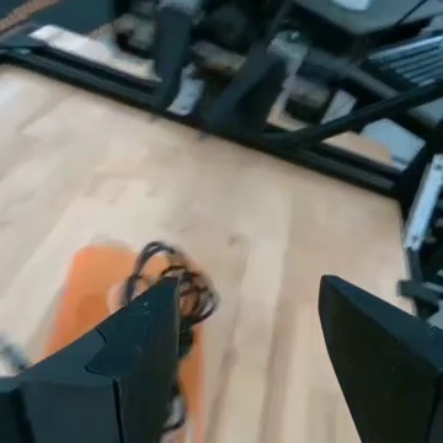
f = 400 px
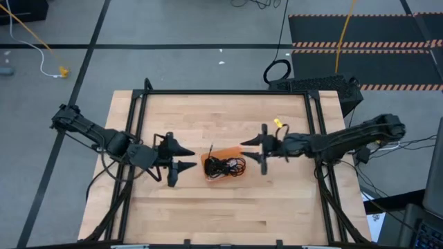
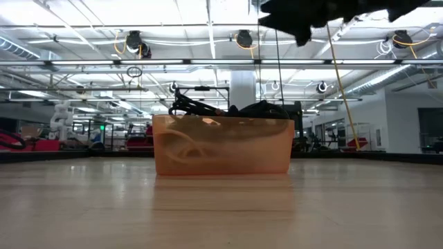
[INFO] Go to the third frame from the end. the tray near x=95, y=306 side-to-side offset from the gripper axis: 13.0 cm left.
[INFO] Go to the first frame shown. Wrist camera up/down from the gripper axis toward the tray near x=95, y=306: Down.
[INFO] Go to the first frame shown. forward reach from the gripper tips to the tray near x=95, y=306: 24.8 cm.
